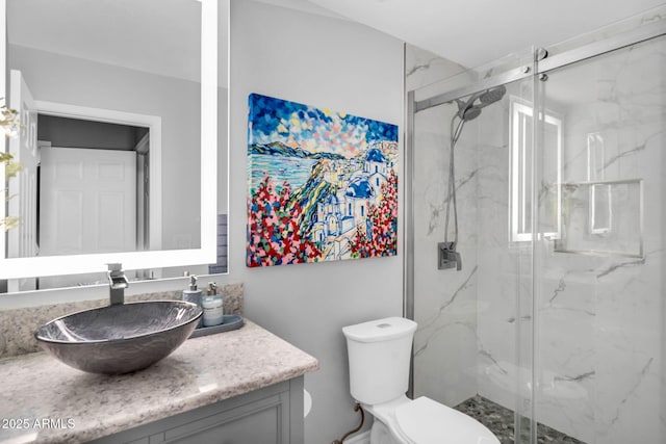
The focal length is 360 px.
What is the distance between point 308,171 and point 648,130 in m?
1.50

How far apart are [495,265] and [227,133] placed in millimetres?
1469

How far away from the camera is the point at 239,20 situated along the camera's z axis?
155 centimetres

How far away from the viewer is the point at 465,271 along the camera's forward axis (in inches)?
78.6

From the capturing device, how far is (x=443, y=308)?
2.10 metres

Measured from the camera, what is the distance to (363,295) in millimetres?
2020

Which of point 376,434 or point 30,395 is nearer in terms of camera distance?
point 30,395

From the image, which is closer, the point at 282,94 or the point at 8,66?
the point at 8,66

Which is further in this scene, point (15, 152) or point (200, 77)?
point (200, 77)

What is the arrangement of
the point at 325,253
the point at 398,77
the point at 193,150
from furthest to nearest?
the point at 398,77, the point at 325,253, the point at 193,150

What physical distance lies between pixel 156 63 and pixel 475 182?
5.23ft

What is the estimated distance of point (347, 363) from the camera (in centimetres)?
195

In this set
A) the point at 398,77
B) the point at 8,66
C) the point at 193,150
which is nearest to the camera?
the point at 8,66

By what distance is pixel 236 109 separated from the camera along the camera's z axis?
5.11ft

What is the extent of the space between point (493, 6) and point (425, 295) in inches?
63.4

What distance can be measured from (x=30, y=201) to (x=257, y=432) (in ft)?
3.44

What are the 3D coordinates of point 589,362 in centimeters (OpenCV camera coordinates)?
(122, 67, 170)

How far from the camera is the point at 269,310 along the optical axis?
1.67 m

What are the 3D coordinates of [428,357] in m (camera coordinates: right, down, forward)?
(0.57, 0.81, 2.14)

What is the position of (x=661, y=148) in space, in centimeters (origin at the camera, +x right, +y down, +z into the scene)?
(142, -32, 154)

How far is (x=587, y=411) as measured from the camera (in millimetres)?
1707

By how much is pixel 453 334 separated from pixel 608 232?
3.04 feet

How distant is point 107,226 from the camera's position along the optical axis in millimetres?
1318
